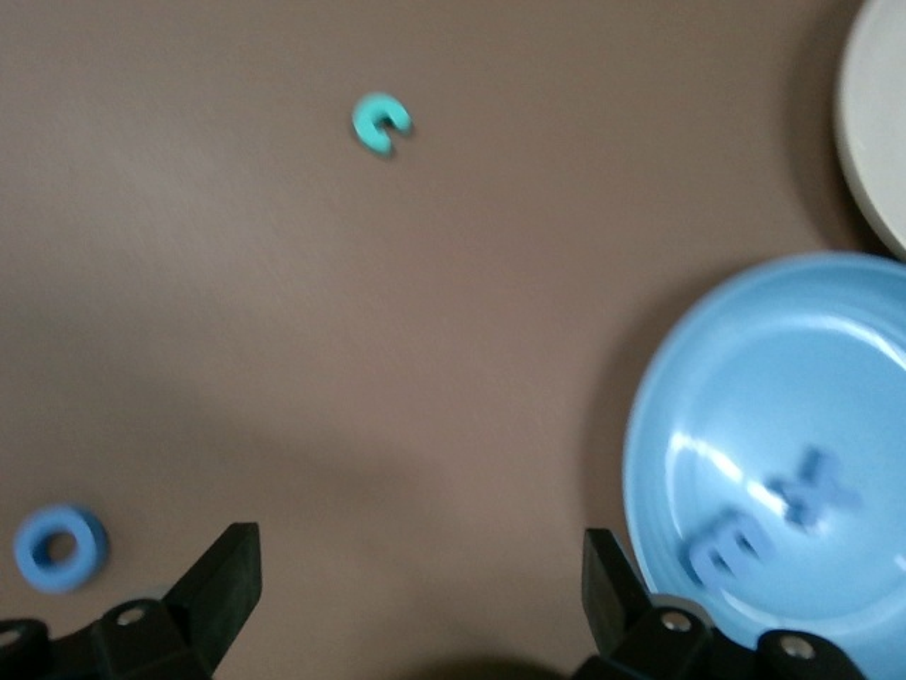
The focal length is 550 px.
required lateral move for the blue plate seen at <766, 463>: right
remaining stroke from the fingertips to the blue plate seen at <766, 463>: 9 centimetres
